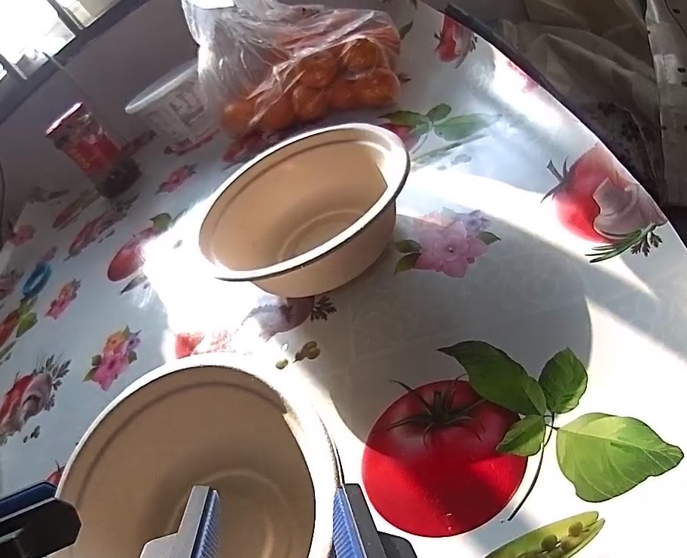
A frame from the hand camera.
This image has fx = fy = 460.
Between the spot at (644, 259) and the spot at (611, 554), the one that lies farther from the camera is the spot at (644, 259).
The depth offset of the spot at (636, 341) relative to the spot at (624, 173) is -2 inches.
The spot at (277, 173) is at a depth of 12 inches.
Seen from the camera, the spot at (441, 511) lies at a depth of 6 inches.
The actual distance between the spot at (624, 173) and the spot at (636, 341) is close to 4 inches.
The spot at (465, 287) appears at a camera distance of 9 inches.
